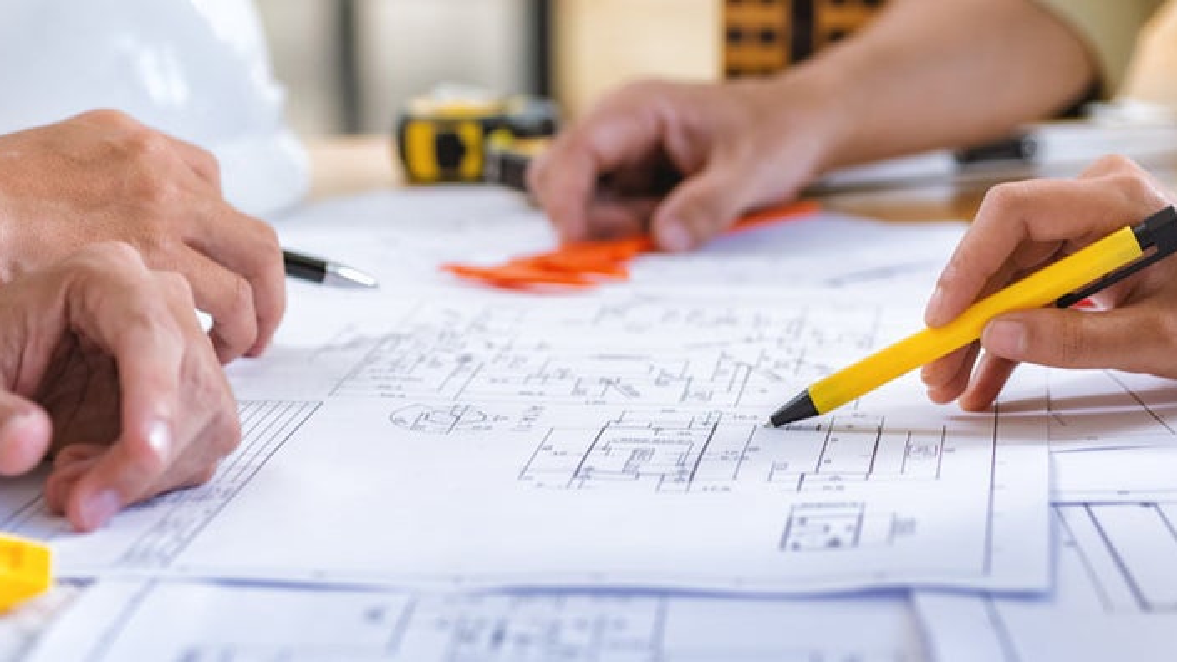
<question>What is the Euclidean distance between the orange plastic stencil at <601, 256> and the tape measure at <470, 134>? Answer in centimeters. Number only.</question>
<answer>33.5</answer>
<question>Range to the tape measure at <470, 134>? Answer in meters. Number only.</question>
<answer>1.422</answer>
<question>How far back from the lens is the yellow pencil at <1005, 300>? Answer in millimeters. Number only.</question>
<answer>762</answer>
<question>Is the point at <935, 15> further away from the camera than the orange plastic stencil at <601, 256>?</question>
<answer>Yes</answer>
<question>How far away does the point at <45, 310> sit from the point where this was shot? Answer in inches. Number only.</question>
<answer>27.3</answer>
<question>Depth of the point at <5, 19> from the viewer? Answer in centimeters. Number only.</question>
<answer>107.5</answer>
